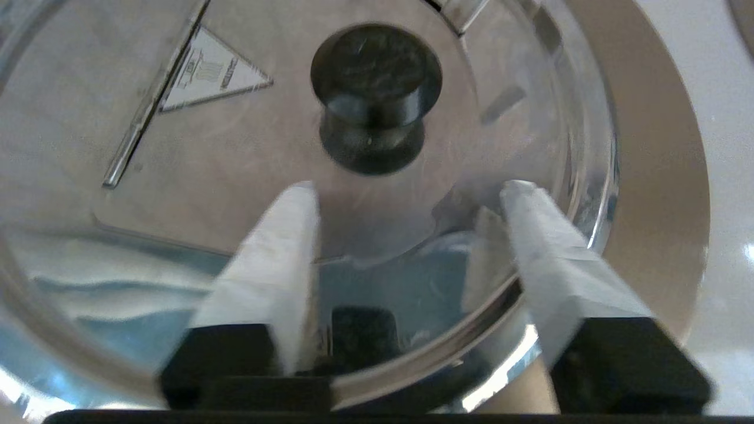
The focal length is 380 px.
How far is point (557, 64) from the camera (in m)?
0.17
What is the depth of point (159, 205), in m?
0.14
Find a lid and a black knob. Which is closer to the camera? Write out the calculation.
Lid: pixel (184, 105), depth: about 15.1 cm
Black knob: pixel (375, 66), depth: about 13.1 cm
Depths: 13.1 < 15.1
Closer: black knob
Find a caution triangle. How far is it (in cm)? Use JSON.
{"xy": [215, 75], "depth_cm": 15.7}
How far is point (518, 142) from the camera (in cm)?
15.6
